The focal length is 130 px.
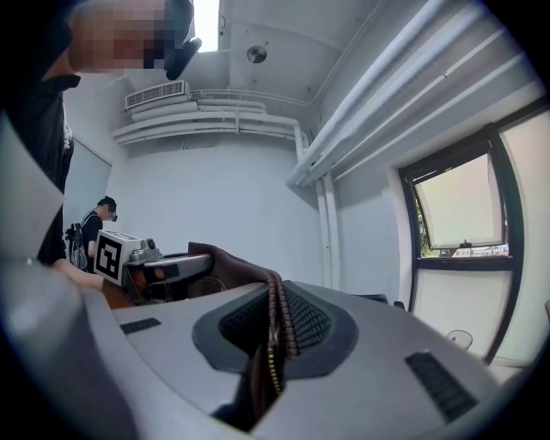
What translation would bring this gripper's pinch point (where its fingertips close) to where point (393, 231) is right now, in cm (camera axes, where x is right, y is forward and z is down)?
(99.6, 77.8, 5.9)

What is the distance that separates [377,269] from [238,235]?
1.626m

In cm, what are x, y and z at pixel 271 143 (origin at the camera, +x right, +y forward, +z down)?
(-7.4, 198.3, -123.3)

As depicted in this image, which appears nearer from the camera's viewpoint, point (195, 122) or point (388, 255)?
point (388, 255)

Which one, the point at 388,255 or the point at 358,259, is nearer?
the point at 388,255

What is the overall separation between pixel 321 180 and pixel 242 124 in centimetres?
132.0

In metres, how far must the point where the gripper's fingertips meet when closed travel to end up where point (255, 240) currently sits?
1.619

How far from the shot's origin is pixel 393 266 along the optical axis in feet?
2.825

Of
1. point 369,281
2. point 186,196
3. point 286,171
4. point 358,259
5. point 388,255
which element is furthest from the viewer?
point 286,171

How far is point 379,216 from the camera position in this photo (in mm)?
1027

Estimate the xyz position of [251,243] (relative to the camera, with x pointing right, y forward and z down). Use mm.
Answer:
(-329, 1669, 331)

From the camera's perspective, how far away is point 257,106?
4.854 feet

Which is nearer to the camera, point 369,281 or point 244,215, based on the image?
point 369,281

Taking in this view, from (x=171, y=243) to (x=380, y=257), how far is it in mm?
2411

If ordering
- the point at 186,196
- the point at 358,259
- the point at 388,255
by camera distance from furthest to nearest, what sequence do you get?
the point at 186,196 → the point at 358,259 → the point at 388,255

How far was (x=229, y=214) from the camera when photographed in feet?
5.472

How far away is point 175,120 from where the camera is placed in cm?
120.2

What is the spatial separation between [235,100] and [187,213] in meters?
1.684

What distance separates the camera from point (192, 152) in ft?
5.515

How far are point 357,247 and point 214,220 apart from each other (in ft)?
5.827

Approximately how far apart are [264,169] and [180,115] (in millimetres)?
1389

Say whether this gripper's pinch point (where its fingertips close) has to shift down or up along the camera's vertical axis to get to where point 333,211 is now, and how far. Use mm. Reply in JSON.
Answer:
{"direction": "up", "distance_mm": 129}

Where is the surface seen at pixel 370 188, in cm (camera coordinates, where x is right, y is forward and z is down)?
(92.8, 110.3, -29.3)

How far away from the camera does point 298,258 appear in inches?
69.71

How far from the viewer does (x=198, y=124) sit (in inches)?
54.72

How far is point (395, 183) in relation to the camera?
36.16 inches

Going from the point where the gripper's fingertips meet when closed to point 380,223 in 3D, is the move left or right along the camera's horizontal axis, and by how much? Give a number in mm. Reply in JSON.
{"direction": "right", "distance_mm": 965}
